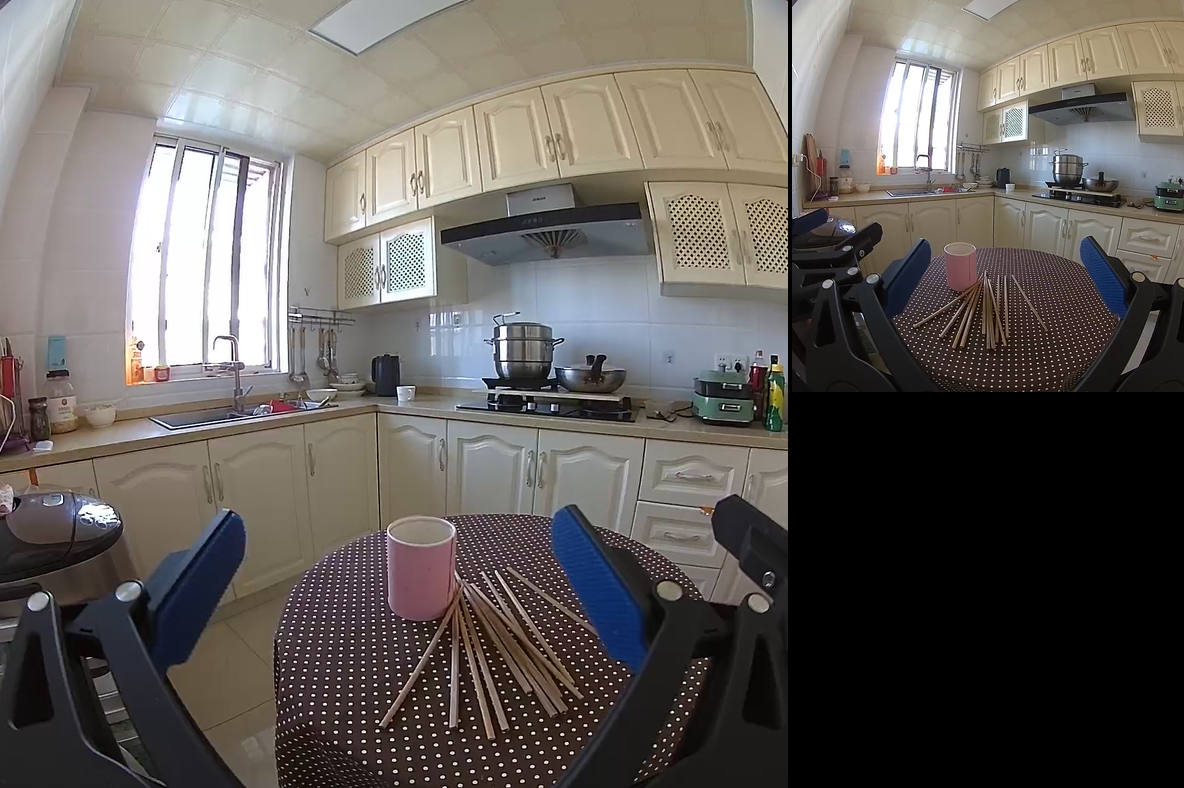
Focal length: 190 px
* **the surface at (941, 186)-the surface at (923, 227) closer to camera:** The surface at (923, 227)
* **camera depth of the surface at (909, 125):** 1.9 m
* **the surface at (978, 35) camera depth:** 1.4 m
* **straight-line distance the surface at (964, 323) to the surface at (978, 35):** 2.1 m
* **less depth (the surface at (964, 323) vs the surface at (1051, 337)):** The surface at (1051, 337)
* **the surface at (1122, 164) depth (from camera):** 1.3 m
